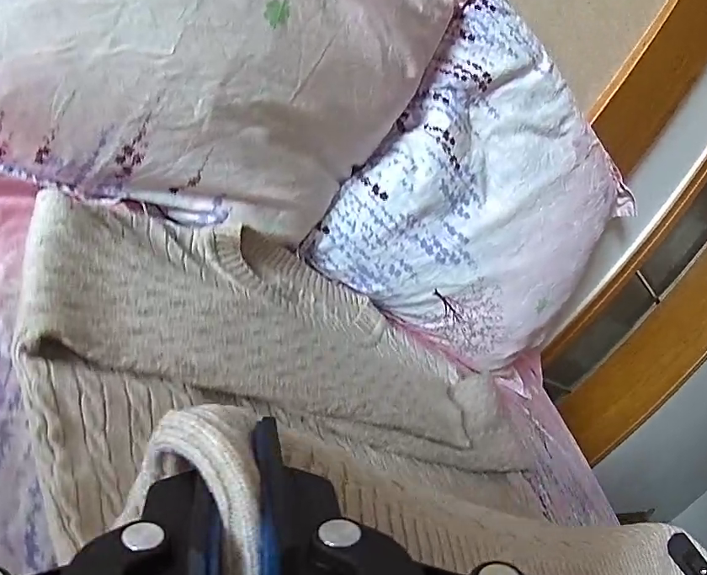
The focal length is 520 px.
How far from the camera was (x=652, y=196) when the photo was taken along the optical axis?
885 millimetres

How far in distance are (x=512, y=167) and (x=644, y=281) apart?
57.67 inches

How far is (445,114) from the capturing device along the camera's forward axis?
0.502 m

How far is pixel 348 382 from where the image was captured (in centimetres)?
40.4

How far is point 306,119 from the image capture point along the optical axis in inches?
16.27

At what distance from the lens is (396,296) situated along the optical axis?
0.568m

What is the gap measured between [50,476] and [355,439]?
0.233 m

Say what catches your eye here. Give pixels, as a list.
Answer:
- beige cable-knit sweater (160,332)

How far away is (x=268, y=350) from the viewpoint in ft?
1.175

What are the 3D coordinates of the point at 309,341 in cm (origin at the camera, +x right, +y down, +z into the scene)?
(-3.5, 4.3, 41.2)

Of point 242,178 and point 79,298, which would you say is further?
point 242,178

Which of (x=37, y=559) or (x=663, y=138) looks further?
(x=663, y=138)

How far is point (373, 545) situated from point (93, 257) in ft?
0.960

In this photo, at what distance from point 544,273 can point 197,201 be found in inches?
17.06

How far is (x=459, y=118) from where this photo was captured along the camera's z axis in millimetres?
514

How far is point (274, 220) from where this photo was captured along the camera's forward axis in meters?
0.460

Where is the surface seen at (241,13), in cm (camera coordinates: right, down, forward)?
(-7.1, -19.9, 33.0)
